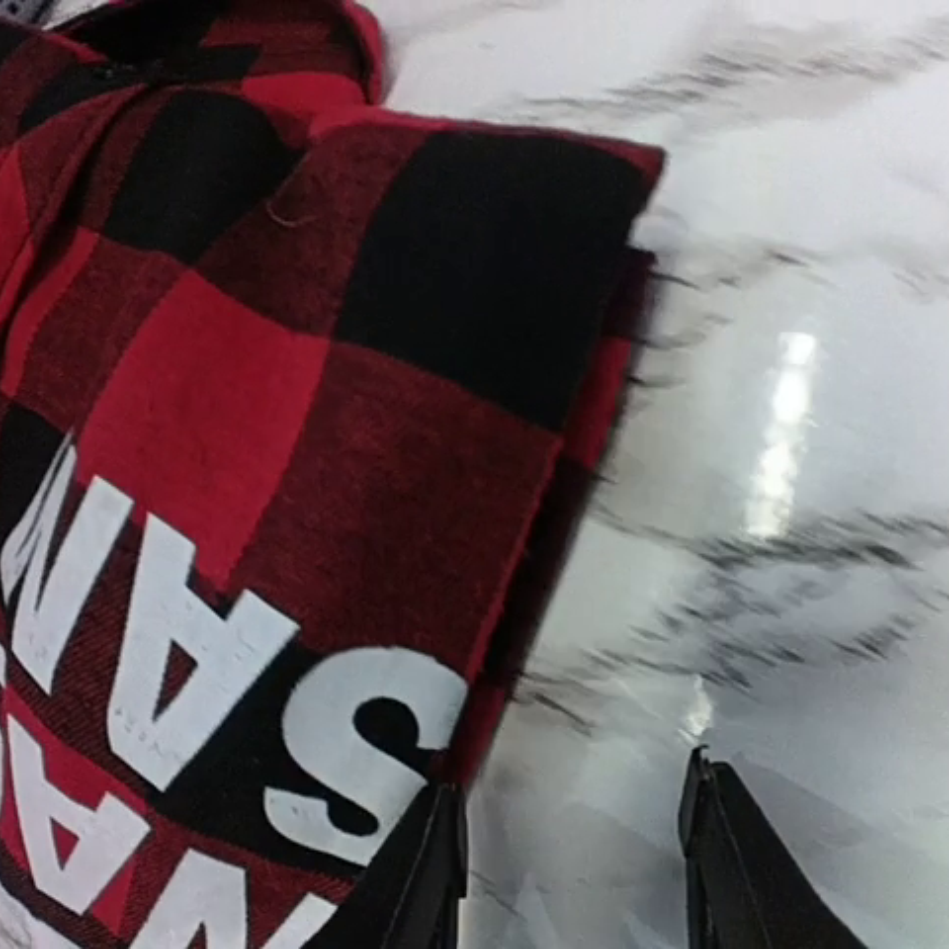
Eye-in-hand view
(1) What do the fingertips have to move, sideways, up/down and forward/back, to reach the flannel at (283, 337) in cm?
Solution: left: 3.8 / up: 6.5 / forward: 2.6
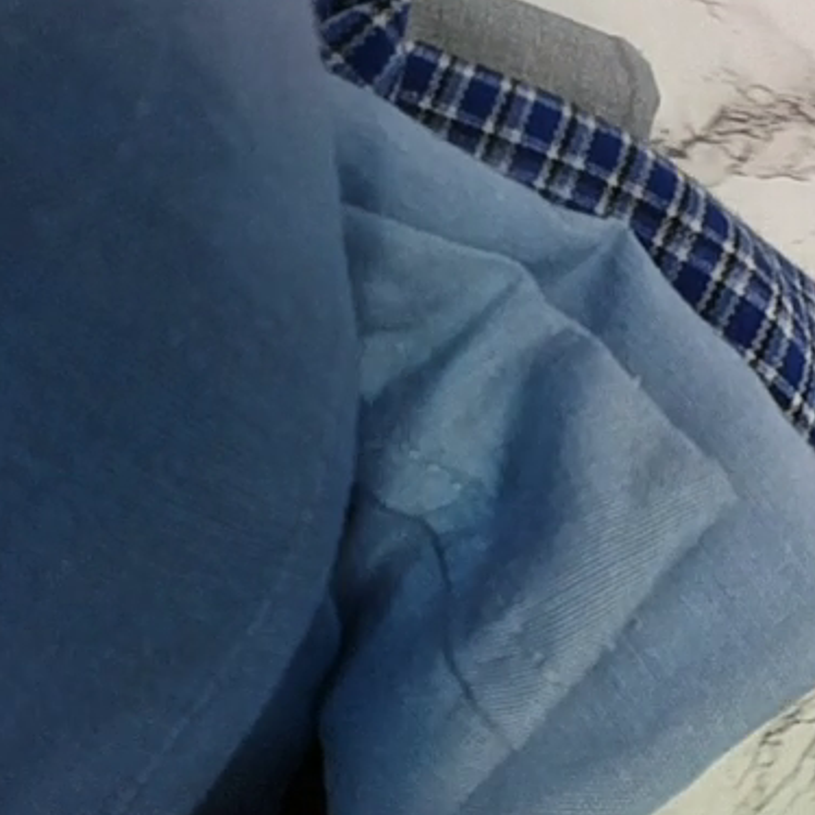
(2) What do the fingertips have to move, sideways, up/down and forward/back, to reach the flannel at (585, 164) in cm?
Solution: right: 1.8 / up: 7.5 / forward: 1.8
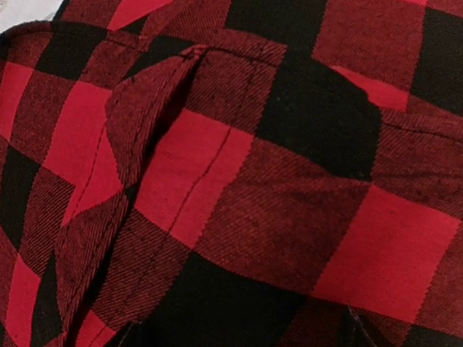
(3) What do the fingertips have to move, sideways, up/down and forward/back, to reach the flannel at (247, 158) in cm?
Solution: right: 0.2 / up: 5.0 / forward: 2.6
